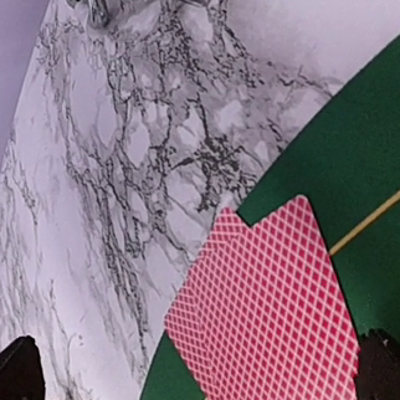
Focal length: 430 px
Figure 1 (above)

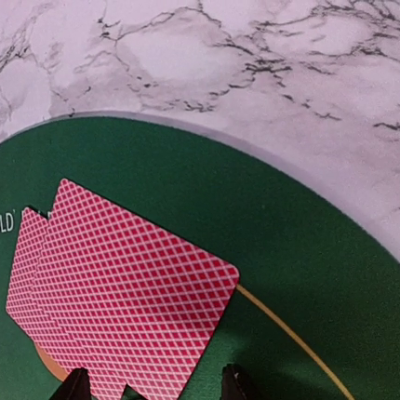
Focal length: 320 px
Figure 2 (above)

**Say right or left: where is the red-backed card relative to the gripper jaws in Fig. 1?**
right

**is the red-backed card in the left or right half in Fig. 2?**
left

